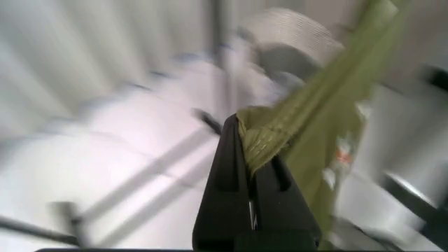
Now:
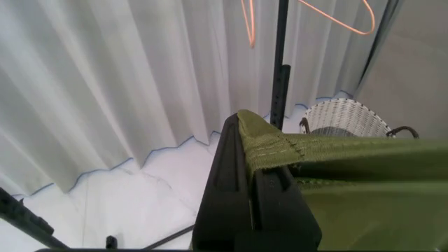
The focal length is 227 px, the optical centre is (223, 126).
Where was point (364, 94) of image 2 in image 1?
[301, 13]
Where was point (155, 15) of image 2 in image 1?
out of view
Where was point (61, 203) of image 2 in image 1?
out of view
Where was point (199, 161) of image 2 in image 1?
[146, 107]
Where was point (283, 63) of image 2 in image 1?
out of view
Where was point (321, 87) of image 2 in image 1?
[260, 13]
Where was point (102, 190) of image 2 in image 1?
[41, 160]
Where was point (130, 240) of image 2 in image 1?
[89, 200]
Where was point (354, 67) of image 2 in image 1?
out of view
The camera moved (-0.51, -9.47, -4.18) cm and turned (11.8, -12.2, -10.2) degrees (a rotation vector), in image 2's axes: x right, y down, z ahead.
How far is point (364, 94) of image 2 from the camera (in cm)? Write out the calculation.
Match in image 1: (301, 13)
Lens distortion: small
Without the rotation = (301, 13) rotated by (-11.8, 12.2, 10.2) degrees = (368, 78)
Disparity in y = 78 - 94 = -16 px
Pixels from centre = 78 - 126 = -48 px
Depth = (focal length * move down - pixels from centre * move ahead) / disparity = (227 * (-9.47) - (-48) * (-4.18)) / (-16) = (-2149.69 - 200.64) / (-16) = -2350.33 / (-16) = 146.9 cm
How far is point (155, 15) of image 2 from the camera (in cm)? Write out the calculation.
Match in image 1: out of view, so can't triangulate
Estimated depth ~ 95.9 cm
